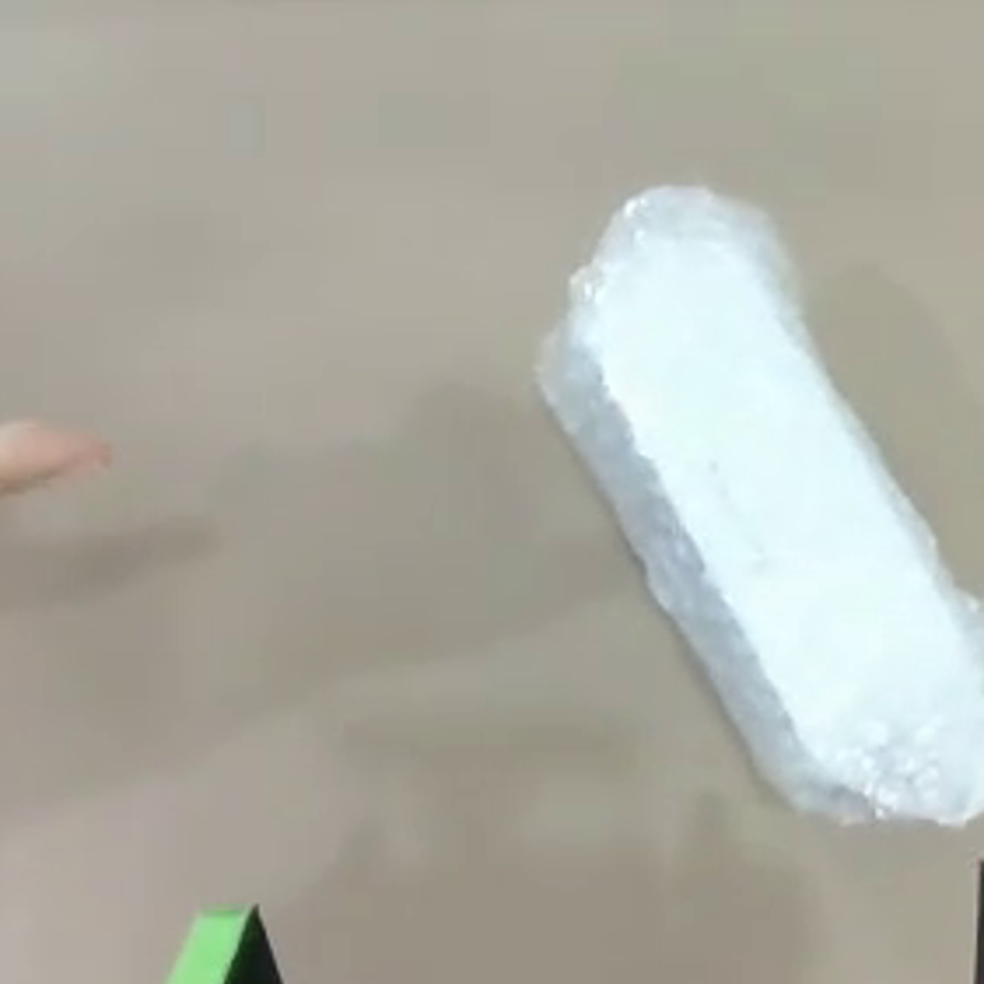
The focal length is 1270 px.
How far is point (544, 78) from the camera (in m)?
0.41
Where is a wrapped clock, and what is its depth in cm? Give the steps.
Position in the image: (786, 506)
Opposite edges: (600, 244), (973, 816)
Size in pixels = sqrt((973 - 600)**2 + (816 - 244)**2) = 683 px
True size ~ 16.9 cm
Depth = focal length * true size / size in pixels = 1270 * 16.9 / 683 = 31.4 cm
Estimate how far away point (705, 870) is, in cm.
36.2
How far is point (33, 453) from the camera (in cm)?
26.2
